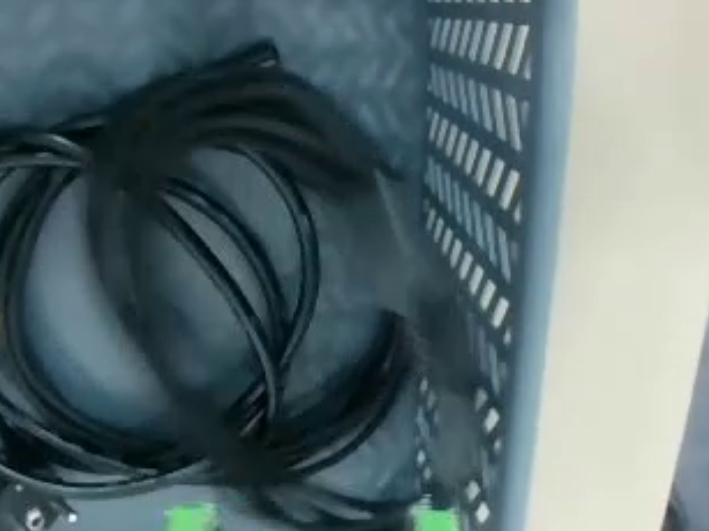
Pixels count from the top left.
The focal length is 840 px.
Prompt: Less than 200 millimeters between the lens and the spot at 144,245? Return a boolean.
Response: false

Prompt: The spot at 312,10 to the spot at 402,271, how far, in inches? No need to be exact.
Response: 4 inches or so.

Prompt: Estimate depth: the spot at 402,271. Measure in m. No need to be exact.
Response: Somewhere near 0.31 meters.

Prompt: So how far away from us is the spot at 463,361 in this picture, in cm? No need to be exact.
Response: 27 centimeters, roughly.

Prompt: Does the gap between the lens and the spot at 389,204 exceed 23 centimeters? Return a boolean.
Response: true

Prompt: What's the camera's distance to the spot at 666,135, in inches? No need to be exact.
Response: About 13 inches.

